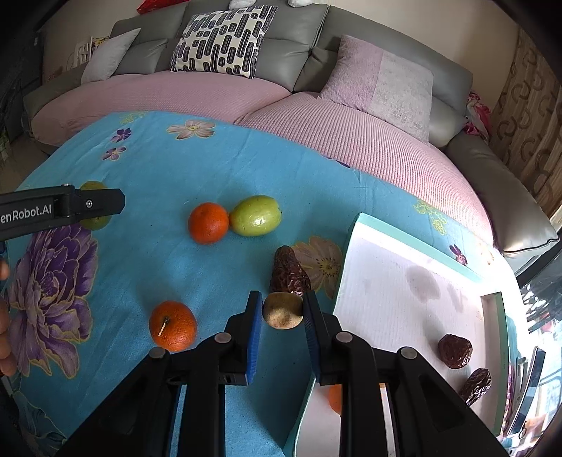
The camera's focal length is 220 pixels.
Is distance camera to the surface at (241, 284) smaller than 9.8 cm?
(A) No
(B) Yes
A

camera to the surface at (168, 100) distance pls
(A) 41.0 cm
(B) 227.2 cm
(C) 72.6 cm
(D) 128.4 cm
A

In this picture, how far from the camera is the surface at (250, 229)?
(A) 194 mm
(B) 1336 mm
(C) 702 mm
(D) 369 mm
A

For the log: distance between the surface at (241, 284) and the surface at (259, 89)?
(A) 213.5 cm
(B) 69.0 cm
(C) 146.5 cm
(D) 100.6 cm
B

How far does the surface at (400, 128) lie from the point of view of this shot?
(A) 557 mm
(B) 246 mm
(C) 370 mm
A

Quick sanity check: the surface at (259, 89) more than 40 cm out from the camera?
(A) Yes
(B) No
A

